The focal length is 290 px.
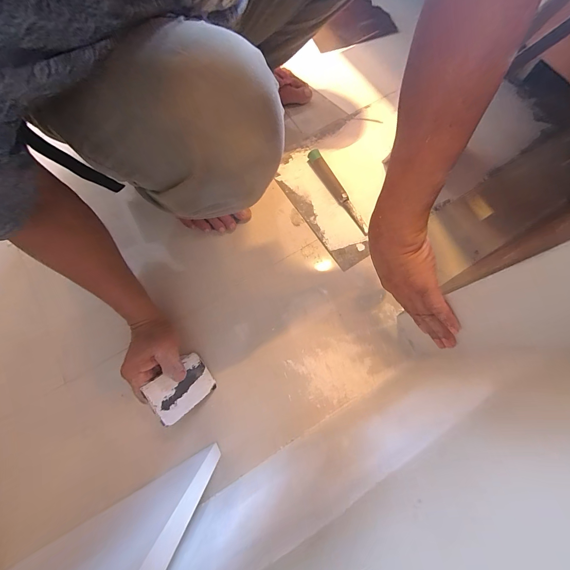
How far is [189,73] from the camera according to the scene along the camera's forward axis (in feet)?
0.589

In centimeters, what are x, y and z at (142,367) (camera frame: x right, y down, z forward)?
(-19.6, 11.3, 41.8)

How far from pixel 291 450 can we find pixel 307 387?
9.0cm

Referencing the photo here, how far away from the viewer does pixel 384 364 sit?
0.477 metres

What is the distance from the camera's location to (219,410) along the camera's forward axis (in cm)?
47.4

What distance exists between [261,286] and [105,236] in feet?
0.810

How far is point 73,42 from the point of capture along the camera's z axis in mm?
184

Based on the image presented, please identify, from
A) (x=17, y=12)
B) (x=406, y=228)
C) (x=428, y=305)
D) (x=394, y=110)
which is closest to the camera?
(x=17, y=12)

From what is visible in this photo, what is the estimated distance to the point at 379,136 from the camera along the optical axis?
1.973 ft

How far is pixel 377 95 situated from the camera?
0.641m

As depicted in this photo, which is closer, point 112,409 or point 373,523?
point 373,523

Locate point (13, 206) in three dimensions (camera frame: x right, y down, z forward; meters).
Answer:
(-0.271, -0.080, 0.300)

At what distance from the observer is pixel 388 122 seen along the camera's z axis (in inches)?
23.89

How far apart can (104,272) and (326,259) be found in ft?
1.147

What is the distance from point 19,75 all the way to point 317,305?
43.1 cm

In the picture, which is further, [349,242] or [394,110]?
[394,110]

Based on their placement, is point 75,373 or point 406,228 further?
point 75,373

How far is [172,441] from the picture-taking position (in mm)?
454

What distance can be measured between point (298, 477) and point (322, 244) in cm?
36.1

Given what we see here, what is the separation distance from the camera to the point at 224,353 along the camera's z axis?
491 mm

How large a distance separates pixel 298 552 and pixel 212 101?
1.008 feet

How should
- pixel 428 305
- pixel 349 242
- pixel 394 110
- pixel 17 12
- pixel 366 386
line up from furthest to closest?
pixel 394 110 > pixel 349 242 > pixel 366 386 > pixel 428 305 > pixel 17 12

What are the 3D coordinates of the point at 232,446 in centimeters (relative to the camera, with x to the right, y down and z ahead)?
(-7.8, 24.6, 46.2)
